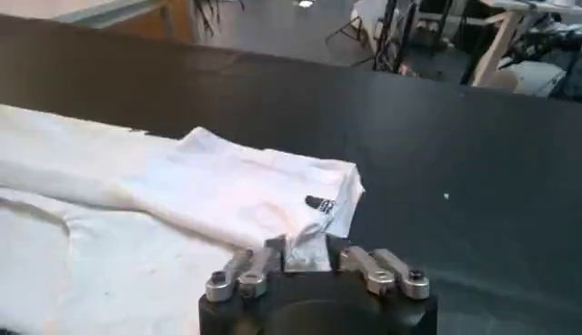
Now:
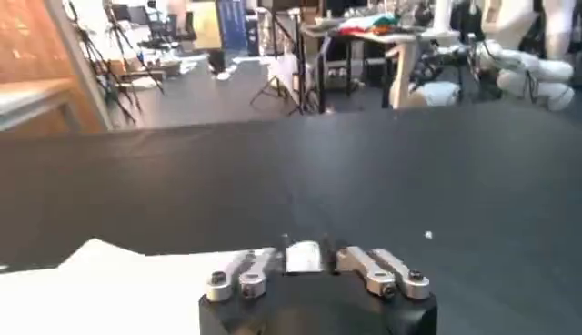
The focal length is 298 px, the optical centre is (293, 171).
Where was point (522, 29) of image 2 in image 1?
out of view
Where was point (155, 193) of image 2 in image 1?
[242, 108]
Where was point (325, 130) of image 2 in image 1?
[395, 90]
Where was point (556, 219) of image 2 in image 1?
[561, 217]
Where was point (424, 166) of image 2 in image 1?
[468, 145]
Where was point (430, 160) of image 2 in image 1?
[476, 142]
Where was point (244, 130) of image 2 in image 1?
[320, 72]
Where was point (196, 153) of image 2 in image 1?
[277, 83]
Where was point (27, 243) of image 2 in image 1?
[154, 122]
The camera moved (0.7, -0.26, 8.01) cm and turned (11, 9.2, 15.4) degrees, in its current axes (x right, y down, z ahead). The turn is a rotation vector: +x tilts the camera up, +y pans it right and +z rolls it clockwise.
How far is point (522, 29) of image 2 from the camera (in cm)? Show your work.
Same point in image 1: out of view, so can't triangulate
Depth by eye ≈ 136.1 cm
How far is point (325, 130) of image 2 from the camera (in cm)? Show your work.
Same point in image 1: (395, 90)
Lens distortion: small
Without the rotation = (395, 90) rotated by (-11, -9.2, -15.4) degrees = (326, 134)
Parallax in y = 134 - 130 = 4 px, too small to triangulate
Depth by eye ≈ 46.7 cm
